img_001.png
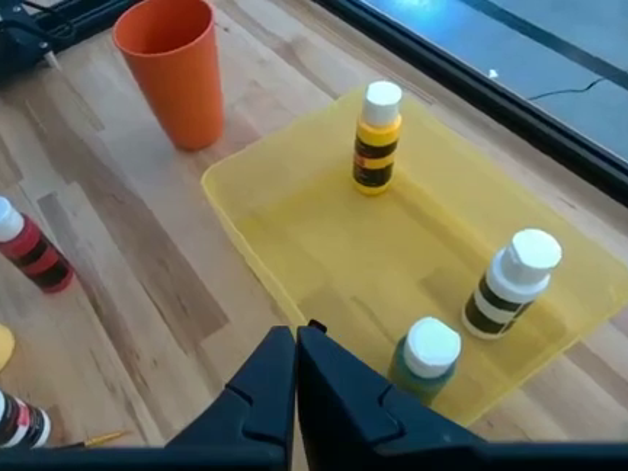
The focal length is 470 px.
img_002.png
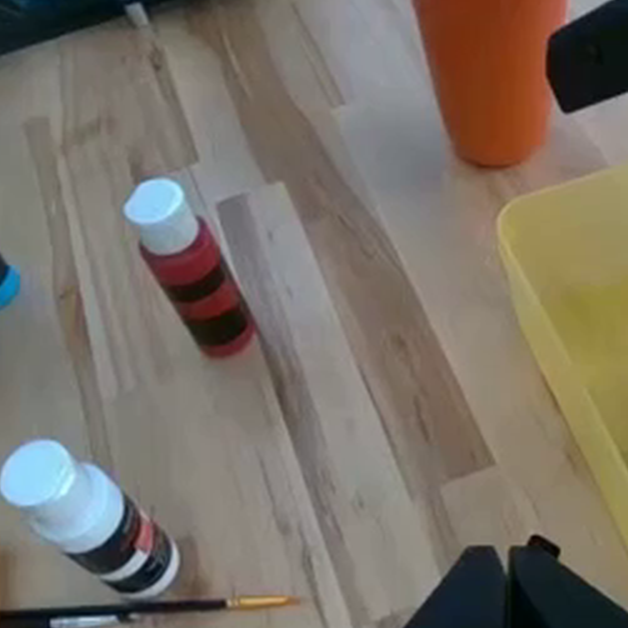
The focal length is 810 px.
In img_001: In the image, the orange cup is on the left.
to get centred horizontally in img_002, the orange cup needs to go left.
